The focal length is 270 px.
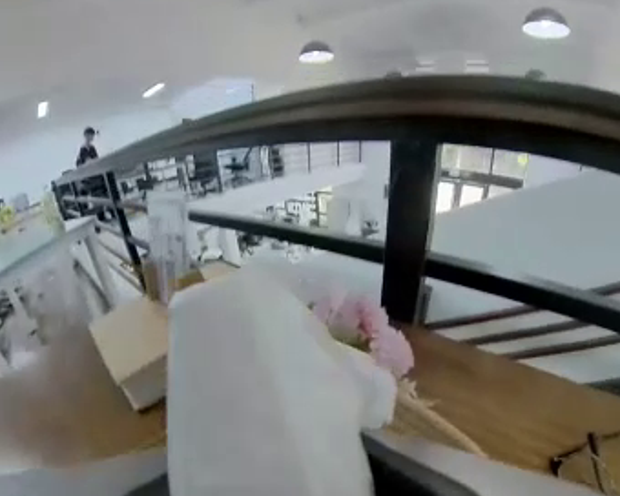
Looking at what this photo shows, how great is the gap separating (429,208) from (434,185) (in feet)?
0.100

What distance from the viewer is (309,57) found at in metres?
3.785

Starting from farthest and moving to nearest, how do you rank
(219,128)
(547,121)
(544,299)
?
(219,128)
(544,299)
(547,121)

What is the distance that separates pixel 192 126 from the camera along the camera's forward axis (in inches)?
22.39

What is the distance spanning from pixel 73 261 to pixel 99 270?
7.238 feet

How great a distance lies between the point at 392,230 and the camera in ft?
1.224

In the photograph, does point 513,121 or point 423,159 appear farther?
point 423,159

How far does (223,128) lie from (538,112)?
484mm

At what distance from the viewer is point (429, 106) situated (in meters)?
0.281

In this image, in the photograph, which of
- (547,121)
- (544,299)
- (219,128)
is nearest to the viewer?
(547,121)

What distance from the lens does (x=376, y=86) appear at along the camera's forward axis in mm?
312

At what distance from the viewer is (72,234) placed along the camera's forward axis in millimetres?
1050

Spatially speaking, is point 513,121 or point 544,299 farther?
point 544,299

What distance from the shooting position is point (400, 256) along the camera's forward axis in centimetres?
37.8

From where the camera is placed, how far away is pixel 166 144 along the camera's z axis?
66.1 centimetres

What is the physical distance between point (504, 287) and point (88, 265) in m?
3.232

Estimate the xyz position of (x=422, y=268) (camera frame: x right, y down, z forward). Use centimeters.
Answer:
(15.5, 2.7, 36.6)

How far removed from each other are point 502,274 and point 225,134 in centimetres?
50.9

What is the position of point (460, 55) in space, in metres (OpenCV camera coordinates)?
(2.896, -3.872, 4.611)

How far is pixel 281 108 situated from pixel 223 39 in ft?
16.535

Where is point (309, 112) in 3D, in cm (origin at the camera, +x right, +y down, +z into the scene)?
(-0.1, -19.1, 37.6)

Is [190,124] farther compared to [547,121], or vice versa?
[190,124]

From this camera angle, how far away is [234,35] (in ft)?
13.132
